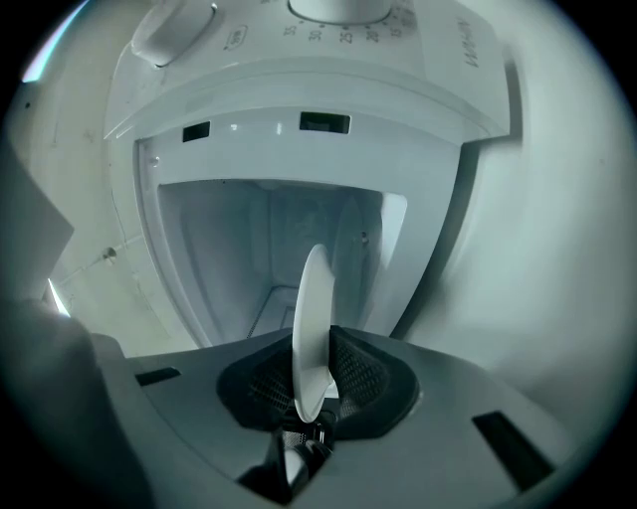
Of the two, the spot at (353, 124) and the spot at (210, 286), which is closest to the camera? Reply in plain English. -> The spot at (353, 124) is closer.
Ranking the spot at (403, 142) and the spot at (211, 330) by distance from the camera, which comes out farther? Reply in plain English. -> Farther: the spot at (211, 330)
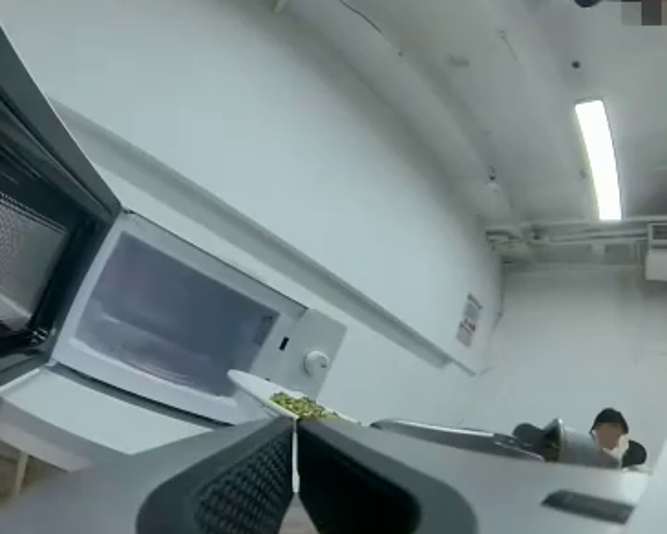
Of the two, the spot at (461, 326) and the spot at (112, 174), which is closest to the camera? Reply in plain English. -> The spot at (112, 174) is closer.
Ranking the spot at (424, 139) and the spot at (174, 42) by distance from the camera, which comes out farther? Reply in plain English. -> Farther: the spot at (424, 139)
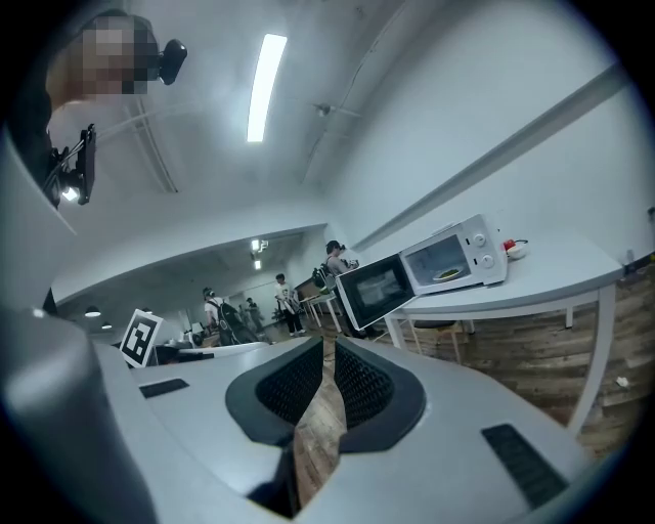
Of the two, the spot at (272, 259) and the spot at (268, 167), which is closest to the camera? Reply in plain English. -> The spot at (268, 167) is closer.
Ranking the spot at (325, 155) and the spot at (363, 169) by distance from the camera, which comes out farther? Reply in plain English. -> Farther: the spot at (325, 155)
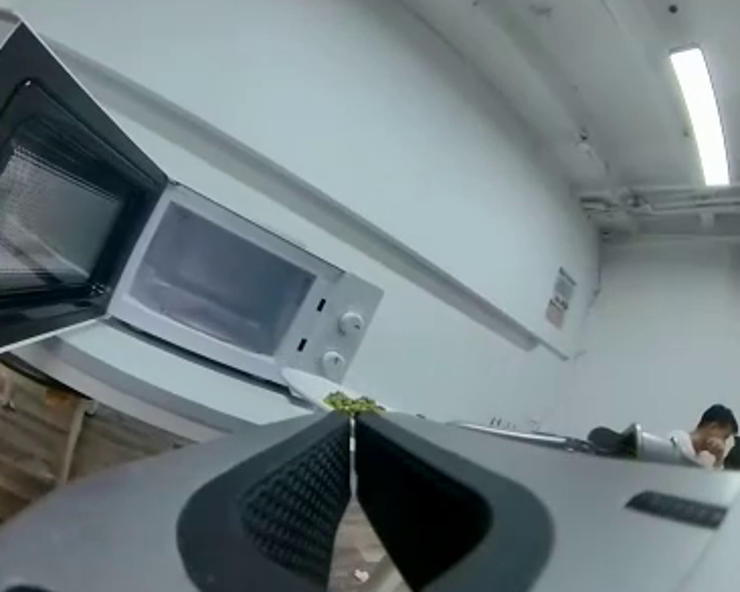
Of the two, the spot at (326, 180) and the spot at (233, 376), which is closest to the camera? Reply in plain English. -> The spot at (233, 376) is closer.
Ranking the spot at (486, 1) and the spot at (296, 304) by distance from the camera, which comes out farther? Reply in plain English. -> Farther: the spot at (486, 1)
